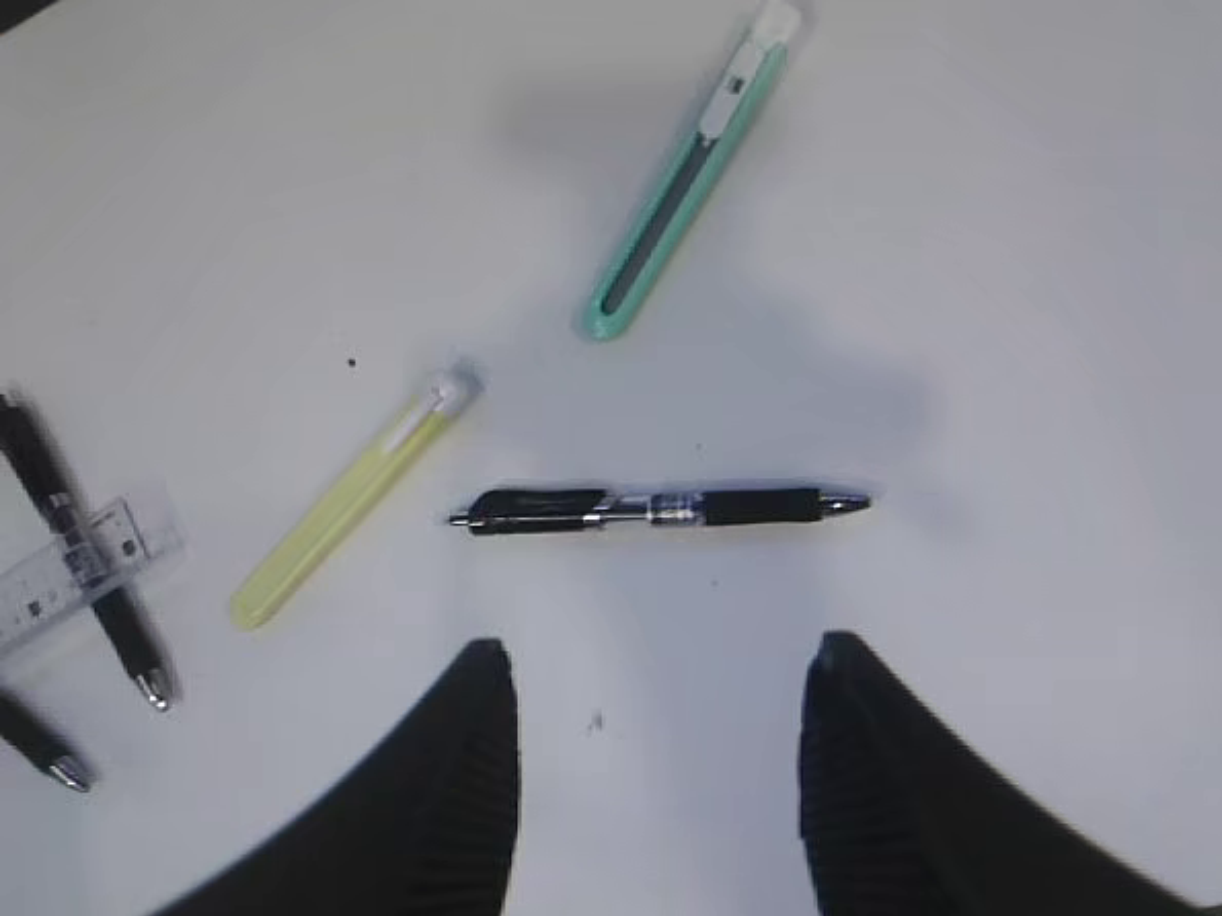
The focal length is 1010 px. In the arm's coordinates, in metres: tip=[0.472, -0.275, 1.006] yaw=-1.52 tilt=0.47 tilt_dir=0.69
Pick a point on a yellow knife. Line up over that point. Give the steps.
Yellow knife: at (341, 508)
Going straight down, the gripper lands at: (826, 497)
Offset right in the picture ≈ -0.173 m
Offset up in the picture ≈ -0.008 m
Picture right, in the arm's axes = (cos(yaw), sin(yaw)) = (cos(-1.52), sin(-1.52)) = (0.051, -0.999)
Picture up, in the arm's axes = (-sin(yaw), cos(yaw)) = (0.999, 0.051)
Move = offset right * picture right + offset up * picture up = -0.173 * (0.051, -0.999) + (-0.008) * (0.999, 0.051) = (-0.017, 0.172) m
Goal = tip + move = (0.472, -0.275) + (-0.017, 0.172) = (0.455, -0.103) m
Length of the move = sqrt((-0.017)^2 + 0.172^2) = 0.173 m
Already lined up (within 0.02 m)? 0.173 >= 0.02, so no
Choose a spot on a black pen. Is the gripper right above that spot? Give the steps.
Black pen: at (658, 508)
Going straight down, the gripper lands at: (826, 497)
Offset right in the picture ≈ -0.055 m
Offset up in the picture ≈ -0.005 m
Picture right, in the arm's axes = (cos(yaw), sin(yaw)) = (cos(-1.52), sin(-1.52)) = (0.051, -0.999)
Picture up, in the arm's axes = (-sin(yaw), cos(yaw)) = (0.999, 0.051)
Move = offset right * picture right + offset up * picture up = -0.055 * (0.051, -0.999) + (-0.005) * (0.999, 0.051) = (-0.008, 0.055) m
Goal = tip + move = (0.472, -0.275) + (-0.008, 0.055) = (0.464, -0.220) m
Length of the move = sqrt((-0.008)^2 + 0.055^2) = 0.056 m
Lined up (within 0.02 m)? 0.056 >= 0.02, so no
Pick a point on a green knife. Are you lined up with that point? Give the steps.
Green knife: at (689, 173)
Going straight down, the gripper lands at: (826, 497)
Offset right in the picture ≈ -0.049 m
Offset up in the picture ≈ 0.108 m
Picture right, in the arm's axes = (cos(yaw), sin(yaw)) = (cos(-1.52), sin(-1.52)) = (0.051, -0.999)
Picture up, in the arm's axes = (-sin(yaw), cos(yaw)) = (0.999, 0.051)
Move = offset right * picture right + offset up * picture up = -0.049 * (0.051, -0.999) + 0.108 * (0.999, 0.051) = (0.105, 0.054) m
Goal = tip + move = (0.472, -0.275) + (0.105, 0.054) = (0.577, -0.221) m
Length of the move = sqrt(0.105^2 + 0.054^2) = 0.118 m
Lined up (within 0.02 m)? 0.118 >= 0.02, so no
